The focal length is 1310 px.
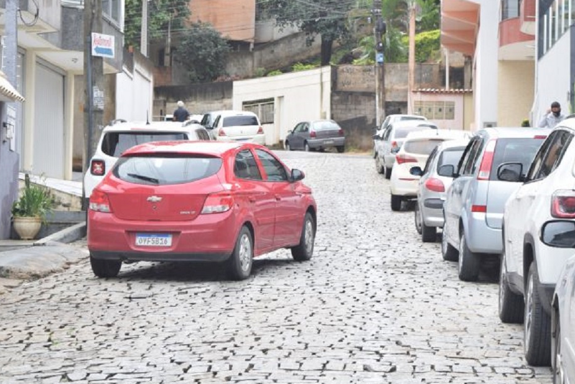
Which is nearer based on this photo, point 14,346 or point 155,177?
point 14,346

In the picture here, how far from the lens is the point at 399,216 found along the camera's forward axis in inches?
988

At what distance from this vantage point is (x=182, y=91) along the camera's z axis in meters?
66.5

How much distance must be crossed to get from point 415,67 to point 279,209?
45951mm

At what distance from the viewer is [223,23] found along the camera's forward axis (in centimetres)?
7060

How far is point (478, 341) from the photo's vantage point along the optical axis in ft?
35.0

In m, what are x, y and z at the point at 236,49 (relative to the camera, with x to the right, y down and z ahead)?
(-2.85, -7.98, 73.19)

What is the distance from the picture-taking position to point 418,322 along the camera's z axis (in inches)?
458

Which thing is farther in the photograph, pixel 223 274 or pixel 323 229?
pixel 323 229

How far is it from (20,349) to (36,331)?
931mm

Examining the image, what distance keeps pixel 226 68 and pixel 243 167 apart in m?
55.5

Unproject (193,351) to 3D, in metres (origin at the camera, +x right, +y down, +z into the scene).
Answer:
(-0.73, 1.24, 10.16)

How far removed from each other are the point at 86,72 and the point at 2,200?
2.77 metres

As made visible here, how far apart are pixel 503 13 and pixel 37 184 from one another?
835 inches

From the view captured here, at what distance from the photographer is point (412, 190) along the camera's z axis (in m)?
25.6

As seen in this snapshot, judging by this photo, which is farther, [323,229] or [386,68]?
[386,68]

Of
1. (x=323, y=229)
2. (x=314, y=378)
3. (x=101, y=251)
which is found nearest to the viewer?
(x=314, y=378)

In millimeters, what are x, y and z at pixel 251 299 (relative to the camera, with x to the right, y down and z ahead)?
(-365, 1093, 13312)

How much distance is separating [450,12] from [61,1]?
2453 centimetres

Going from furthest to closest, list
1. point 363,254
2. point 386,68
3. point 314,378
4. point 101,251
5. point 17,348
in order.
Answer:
point 386,68
point 363,254
point 101,251
point 17,348
point 314,378

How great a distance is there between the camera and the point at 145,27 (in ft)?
194

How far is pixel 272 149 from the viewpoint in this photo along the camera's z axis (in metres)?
60.9

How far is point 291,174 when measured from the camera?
17112 mm
